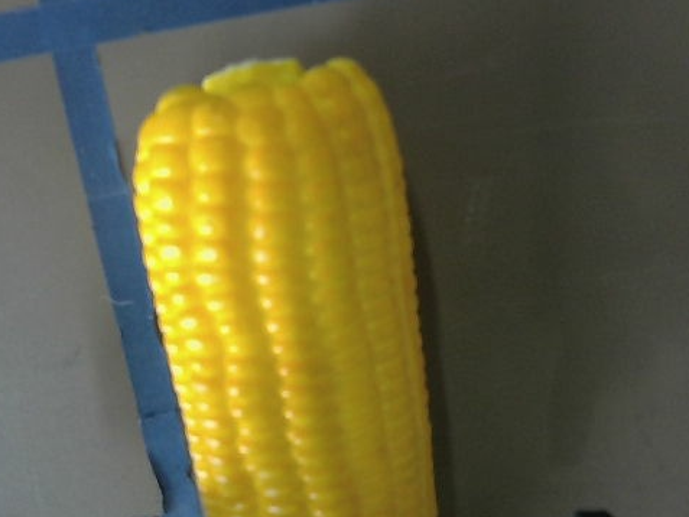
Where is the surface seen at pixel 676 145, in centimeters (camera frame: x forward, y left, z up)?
(15.1, -7.3, 2.5)

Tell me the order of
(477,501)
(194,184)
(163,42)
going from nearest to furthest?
(194,184), (163,42), (477,501)

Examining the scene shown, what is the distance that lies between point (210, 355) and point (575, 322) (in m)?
0.090

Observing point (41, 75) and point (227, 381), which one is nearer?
point (227, 381)

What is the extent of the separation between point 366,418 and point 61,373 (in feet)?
0.273

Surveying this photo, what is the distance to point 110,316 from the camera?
0.511 ft

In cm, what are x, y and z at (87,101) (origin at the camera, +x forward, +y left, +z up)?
(14.6, 5.7, 3.4)

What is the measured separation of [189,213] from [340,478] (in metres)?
0.053

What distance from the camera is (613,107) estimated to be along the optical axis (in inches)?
5.87

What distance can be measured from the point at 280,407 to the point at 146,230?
0.038 metres

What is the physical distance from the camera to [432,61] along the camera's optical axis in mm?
146

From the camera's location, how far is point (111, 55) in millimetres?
144

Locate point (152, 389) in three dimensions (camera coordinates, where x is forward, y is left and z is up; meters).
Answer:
(0.160, 0.047, -0.032)

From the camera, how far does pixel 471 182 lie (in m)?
0.152

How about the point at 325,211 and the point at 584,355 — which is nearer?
the point at 325,211

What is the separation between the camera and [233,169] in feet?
0.348

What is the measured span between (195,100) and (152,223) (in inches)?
0.85

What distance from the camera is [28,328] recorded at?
0.511 ft

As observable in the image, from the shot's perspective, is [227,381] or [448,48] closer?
[227,381]

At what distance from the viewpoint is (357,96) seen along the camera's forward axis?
0.114m

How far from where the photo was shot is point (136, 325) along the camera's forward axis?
6.15 inches

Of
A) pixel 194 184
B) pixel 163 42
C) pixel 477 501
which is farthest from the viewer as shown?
pixel 477 501
